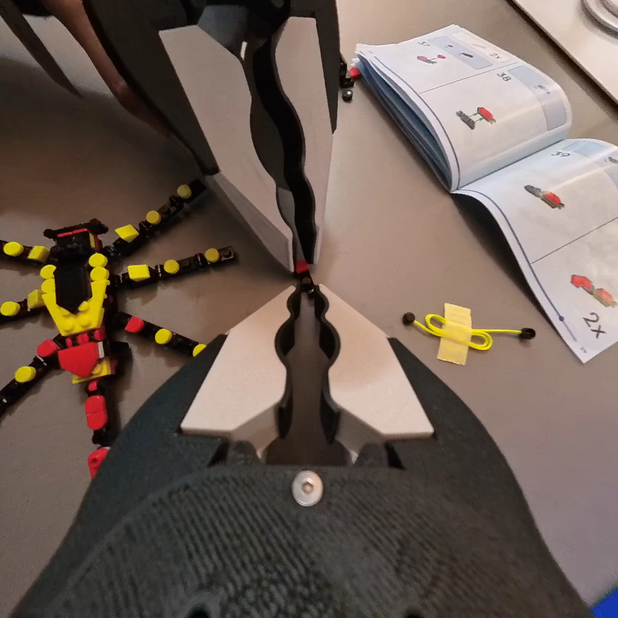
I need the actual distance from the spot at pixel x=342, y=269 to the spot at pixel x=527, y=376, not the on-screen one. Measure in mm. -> 121 millimetres
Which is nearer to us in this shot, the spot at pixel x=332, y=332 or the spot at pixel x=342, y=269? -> the spot at pixel x=332, y=332
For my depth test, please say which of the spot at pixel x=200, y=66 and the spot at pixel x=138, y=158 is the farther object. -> the spot at pixel x=138, y=158
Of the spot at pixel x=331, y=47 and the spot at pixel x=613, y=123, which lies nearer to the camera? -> the spot at pixel x=331, y=47
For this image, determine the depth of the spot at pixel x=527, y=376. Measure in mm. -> 147 millimetres
